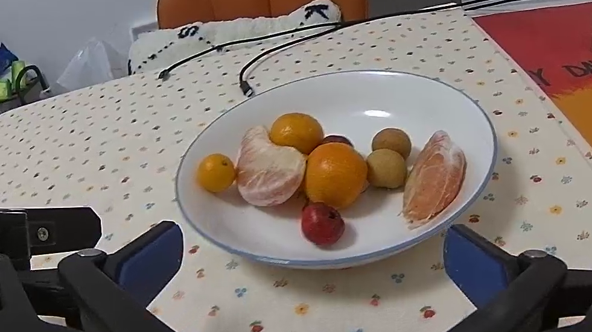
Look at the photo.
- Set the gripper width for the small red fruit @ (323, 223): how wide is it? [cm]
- 2.6 cm
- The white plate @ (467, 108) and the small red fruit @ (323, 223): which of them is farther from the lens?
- the white plate
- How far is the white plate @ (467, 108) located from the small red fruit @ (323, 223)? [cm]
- 12.9 cm
